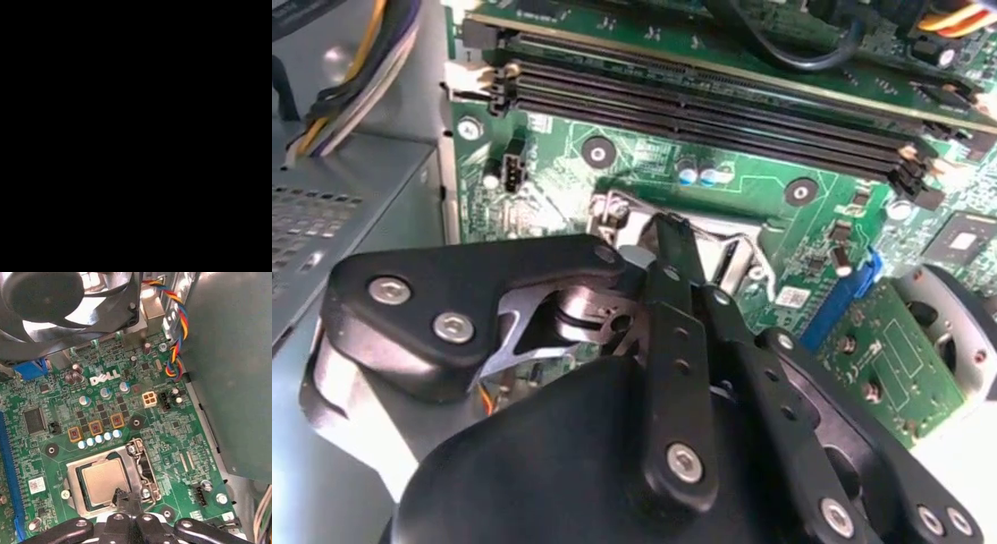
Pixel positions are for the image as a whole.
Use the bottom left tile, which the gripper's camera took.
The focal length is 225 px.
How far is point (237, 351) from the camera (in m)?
0.120
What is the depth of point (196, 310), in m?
0.150
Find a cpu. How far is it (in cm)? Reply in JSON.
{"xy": [104, 479], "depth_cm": 17.8}
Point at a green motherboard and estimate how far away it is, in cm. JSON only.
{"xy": [118, 425], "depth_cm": 18.5}
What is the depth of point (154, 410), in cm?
19.1
